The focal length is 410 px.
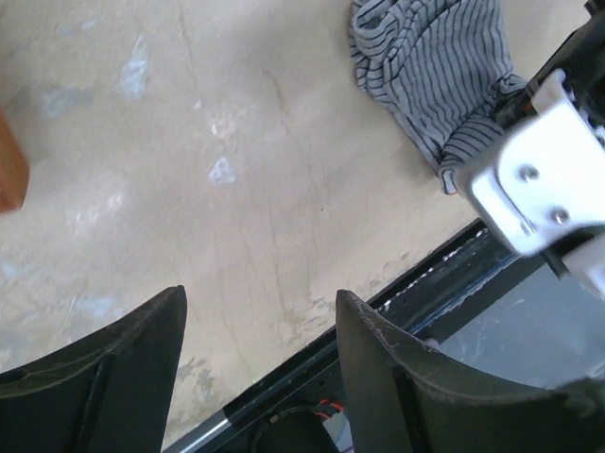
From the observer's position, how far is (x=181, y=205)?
0.24m

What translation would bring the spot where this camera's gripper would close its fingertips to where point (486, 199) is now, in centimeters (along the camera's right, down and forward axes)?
(8.5, -3.5, 1.0)

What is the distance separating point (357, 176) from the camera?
0.29m

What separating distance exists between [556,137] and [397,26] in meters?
0.13

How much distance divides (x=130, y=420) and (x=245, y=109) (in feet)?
0.58

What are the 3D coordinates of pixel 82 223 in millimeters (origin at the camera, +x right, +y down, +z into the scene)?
(-118, -2, 213)

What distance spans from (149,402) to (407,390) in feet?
0.23

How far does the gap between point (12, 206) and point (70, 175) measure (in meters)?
0.05

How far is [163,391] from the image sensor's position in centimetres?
11.6

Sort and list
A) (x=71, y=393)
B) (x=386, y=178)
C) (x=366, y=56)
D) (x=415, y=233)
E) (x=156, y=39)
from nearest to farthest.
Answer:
(x=71, y=393) < (x=156, y=39) < (x=366, y=56) < (x=386, y=178) < (x=415, y=233)

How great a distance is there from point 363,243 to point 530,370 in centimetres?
43.2

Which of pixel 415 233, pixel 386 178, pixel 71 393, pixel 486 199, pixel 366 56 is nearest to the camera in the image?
pixel 71 393

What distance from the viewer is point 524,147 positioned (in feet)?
0.49

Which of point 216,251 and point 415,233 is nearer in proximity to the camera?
point 216,251

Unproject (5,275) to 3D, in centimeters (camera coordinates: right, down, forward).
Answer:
(-15.7, 2.6, 20.5)

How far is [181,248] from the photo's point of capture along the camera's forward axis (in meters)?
0.25

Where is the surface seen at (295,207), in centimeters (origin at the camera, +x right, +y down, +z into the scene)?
(-0.5, -1.3, 27.7)

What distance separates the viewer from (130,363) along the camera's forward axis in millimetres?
90

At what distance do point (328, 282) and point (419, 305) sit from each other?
0.12 metres

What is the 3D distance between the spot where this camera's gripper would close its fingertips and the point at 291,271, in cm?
15.5

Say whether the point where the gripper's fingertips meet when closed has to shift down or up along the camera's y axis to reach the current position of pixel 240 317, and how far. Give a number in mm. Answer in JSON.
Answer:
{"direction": "down", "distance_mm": 42}

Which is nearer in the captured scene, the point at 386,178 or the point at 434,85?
the point at 434,85

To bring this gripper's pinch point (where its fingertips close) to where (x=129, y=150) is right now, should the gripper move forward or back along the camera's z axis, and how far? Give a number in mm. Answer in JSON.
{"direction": "forward", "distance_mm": 60}

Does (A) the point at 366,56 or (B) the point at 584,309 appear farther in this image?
(B) the point at 584,309

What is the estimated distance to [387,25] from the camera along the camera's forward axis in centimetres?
23.8

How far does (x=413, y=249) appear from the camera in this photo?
35.9 cm

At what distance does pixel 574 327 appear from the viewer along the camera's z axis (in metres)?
0.60
